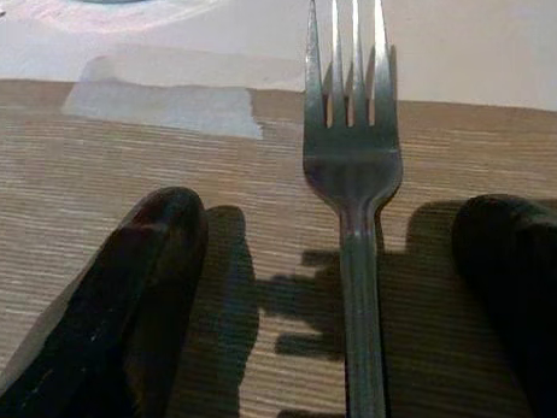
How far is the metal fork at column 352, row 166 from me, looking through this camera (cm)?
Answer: 12.1
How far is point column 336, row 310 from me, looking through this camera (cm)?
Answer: 10.0
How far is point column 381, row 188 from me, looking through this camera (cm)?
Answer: 11.6
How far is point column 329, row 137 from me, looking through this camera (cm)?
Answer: 12.9
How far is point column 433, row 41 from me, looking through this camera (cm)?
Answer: 15.8
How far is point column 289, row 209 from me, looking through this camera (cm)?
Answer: 11.8
